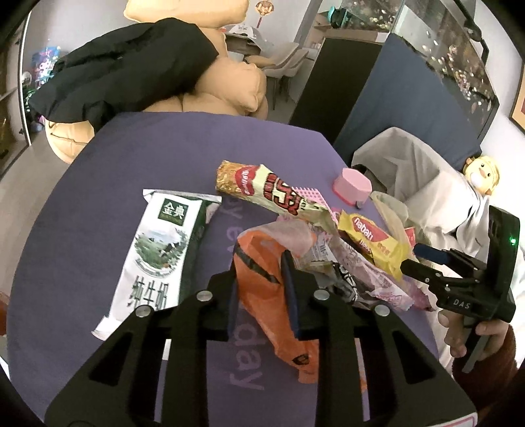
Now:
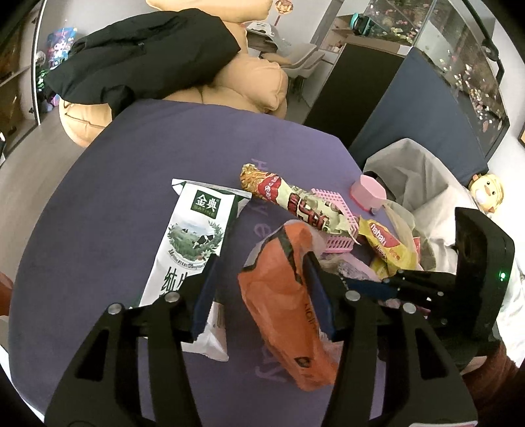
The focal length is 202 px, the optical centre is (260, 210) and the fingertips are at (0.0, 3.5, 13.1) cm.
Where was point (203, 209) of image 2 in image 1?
[170, 217]
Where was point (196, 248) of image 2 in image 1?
[163, 256]
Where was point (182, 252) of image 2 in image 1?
[149, 261]
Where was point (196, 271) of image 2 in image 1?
[163, 279]
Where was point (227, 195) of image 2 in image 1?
[195, 201]
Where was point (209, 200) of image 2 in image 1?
[176, 208]
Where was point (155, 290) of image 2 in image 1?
[123, 299]
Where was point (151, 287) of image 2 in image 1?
[120, 296]
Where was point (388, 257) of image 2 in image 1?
[373, 252]
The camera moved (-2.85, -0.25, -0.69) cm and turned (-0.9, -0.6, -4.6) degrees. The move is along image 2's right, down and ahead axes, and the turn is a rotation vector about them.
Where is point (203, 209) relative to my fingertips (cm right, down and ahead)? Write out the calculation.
Same point in image 1: (170, 217)
Lens distortion: too large to triangulate
Depth by eye ≈ 18.0 cm
Right of the camera = (x - centre x) · depth / focal length = (203 - 260) · 18.0 / 202 = -5.1 cm
Down from the camera = (y - centre y) · depth / focal length = (209 - 210) · 18.0 / 202 = -0.1 cm
Offset = (right, down, depth) - fingertips = (-5.1, -0.1, 18.0) - (0.0, 3.5, 13.1) = (-5.1, -3.6, 4.9) cm
Would the fingertips close on that exact spot? no
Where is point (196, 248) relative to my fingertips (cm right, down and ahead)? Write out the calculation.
Same point in image 1: (163, 256)
Lens distortion: too large to triangulate
Depth by eye ≈ 15.7 cm
Right of the camera ≈ -5.2 cm
Down from the camera ≈ 3.1 cm
Offset = (right, down, depth) - fingertips = (-5.2, 3.1, 15.7) - (0.0, 3.5, 13.1) = (-5.2, -0.4, 2.6) cm
Would the fingertips close on that exact spot? no
